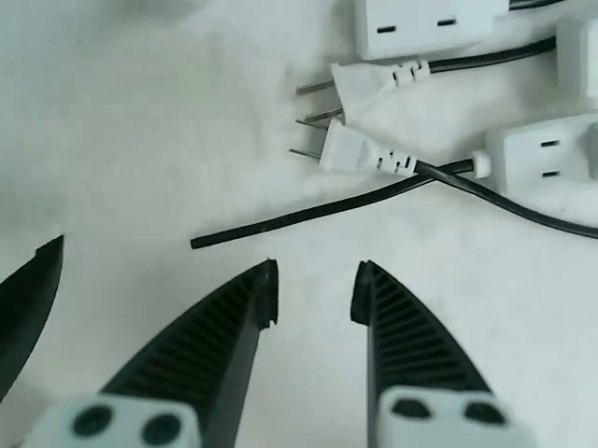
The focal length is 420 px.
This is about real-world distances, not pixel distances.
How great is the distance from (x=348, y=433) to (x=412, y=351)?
175 millimetres

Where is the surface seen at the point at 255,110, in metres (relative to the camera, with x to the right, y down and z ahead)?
(-0.018, -0.051, 0.201)

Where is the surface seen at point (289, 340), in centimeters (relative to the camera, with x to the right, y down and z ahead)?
(-0.3, 6.7, 23.1)

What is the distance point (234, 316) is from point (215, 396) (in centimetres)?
2.6

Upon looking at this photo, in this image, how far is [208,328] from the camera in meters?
0.101

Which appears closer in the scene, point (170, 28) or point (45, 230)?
point (170, 28)

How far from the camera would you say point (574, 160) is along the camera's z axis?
7.26 inches

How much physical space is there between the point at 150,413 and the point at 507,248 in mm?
182

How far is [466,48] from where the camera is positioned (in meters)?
0.180

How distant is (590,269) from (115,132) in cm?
24.0

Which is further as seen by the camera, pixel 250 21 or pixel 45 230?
pixel 45 230

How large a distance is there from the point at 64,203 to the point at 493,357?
0.785ft

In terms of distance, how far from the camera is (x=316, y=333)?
0.748 ft

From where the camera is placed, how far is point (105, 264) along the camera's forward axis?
9.20 inches

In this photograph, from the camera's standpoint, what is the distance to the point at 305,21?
0.188 meters

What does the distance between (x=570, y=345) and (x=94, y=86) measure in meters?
0.269

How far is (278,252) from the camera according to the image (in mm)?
218

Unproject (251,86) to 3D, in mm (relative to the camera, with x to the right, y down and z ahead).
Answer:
(-20, -61, 198)

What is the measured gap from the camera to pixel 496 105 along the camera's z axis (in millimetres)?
187

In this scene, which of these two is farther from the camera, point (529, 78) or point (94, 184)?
point (94, 184)

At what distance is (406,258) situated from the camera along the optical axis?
0.210 meters
